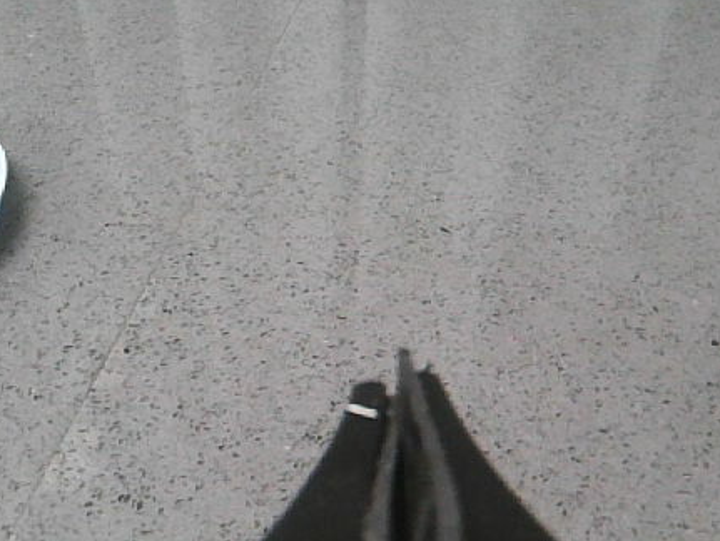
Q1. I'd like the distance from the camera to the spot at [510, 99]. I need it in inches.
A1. 19.4 in.

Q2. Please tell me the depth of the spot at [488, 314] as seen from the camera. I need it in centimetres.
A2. 34.4 cm.

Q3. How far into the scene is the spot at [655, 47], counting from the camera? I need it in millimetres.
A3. 557 mm.

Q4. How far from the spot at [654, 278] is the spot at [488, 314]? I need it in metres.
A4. 0.082 m.

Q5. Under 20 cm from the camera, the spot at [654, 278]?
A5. No.

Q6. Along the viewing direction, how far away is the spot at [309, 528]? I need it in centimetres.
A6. 7.9 cm.

